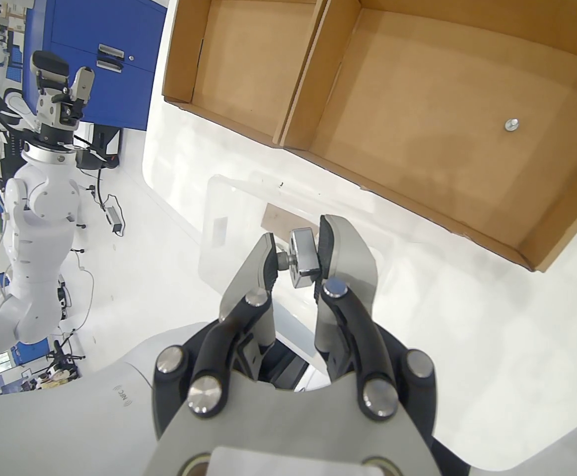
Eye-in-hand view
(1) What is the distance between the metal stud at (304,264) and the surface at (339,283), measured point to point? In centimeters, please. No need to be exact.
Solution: 3
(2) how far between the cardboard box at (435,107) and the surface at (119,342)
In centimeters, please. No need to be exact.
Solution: 324
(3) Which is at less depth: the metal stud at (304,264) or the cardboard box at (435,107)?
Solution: metal stud
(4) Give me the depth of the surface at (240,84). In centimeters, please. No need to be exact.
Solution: 43
